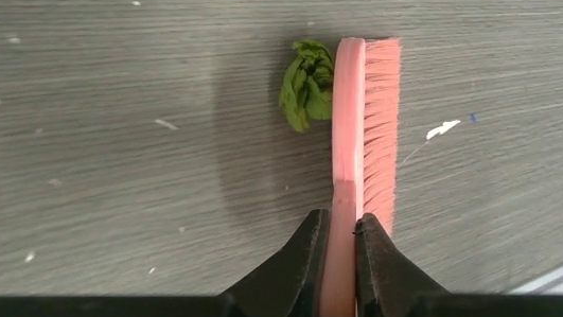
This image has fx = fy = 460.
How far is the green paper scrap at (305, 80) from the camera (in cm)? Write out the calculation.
True span ≈ 4.5 cm
Endpoints: (303, 132), (308, 40)
Span in pixels = √((308 - 303)² + (132 - 40)²) = 92 px
Depth = focal length · true span / span in pixels = 460 · 4.5 / 92 = 22.5 cm
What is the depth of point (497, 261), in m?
0.371
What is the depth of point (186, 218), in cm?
21.8
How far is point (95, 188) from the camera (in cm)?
19.3
